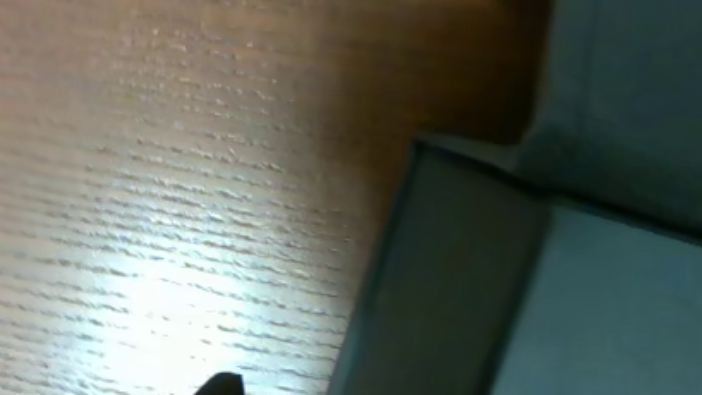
Less than 60 millimetres between the lens and the surface at (601,382)? nope
How far is the surface at (93,215) from me, looking through this camera? Use a full sentence. The surface at (93,215) sits 139 millimetres from the camera.
Tell me the distance from the camera to the surface at (115,255). Use a full sentence. The surface at (115,255) has a depth from the camera of 141 millimetres.
How far is the surface at (251,126) from where the picture was taken? Use a full sentence. The distance from the camera to the surface at (251,126) is 136 millimetres.
What's the depth to the surface at (668,14)? Use a full sentence. The surface at (668,14) has a depth from the camera of 131 millimetres.
